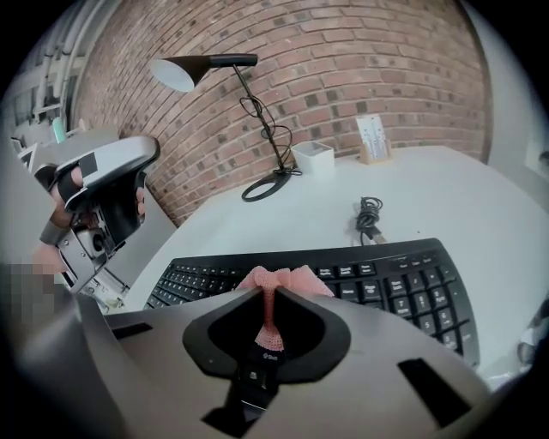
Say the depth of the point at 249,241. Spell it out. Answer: nine inches
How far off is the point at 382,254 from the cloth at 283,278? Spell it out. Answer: four inches
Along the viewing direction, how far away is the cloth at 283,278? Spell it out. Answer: four inches
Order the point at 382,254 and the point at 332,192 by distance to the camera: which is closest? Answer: the point at 382,254
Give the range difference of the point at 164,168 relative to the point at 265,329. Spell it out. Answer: twenty inches
